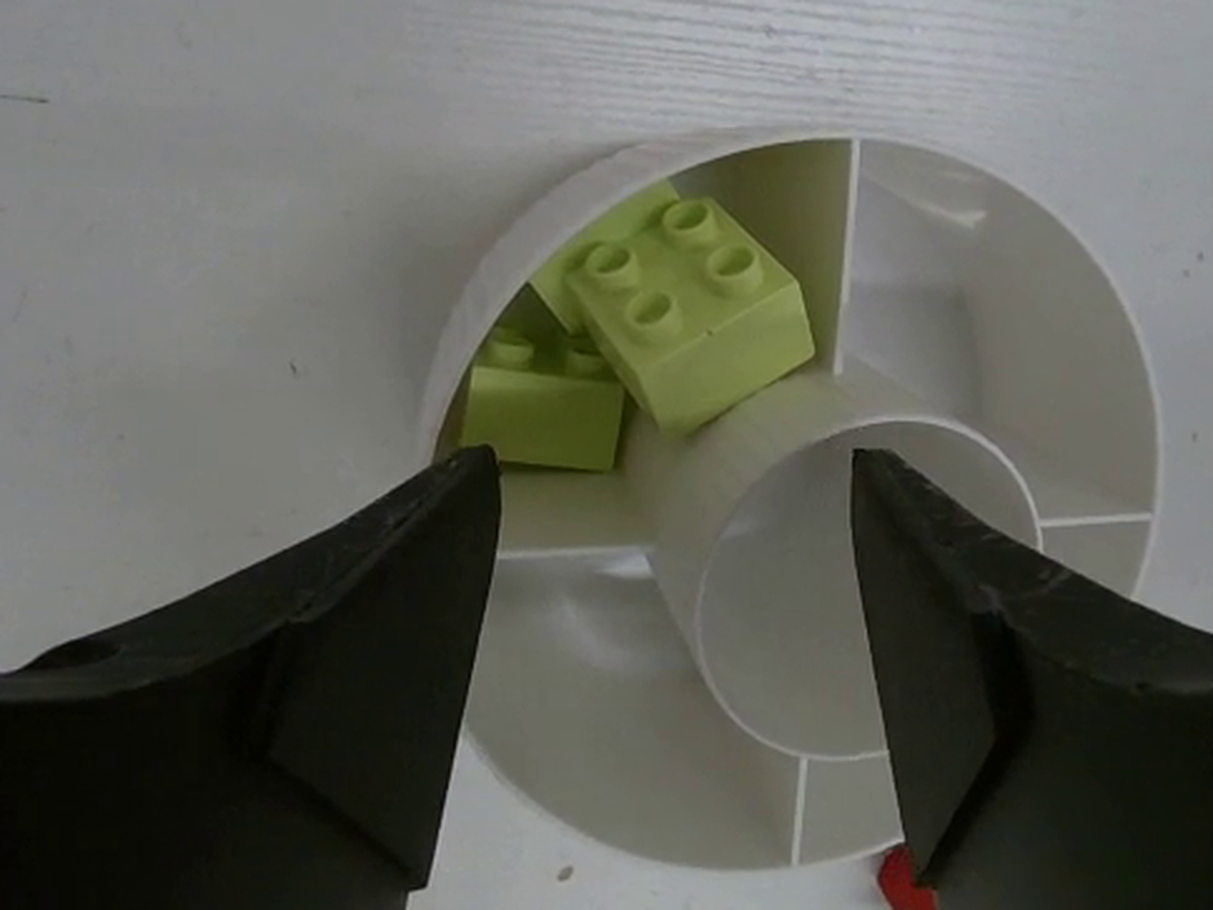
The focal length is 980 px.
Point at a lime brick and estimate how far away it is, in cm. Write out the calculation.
Location: (690, 309)
Endpoints: (646, 230), (749, 396)
Size in pixels = √((749 - 646)² + (396 - 230)²) = 195 px
Actual size ≈ 3.5 cm
Distance from the camera = focal length · actual size / size in pixels = 980 · 3.5 / 195 = 17.6 cm
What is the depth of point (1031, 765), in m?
0.07
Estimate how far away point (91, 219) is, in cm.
22.3
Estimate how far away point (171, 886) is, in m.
0.07
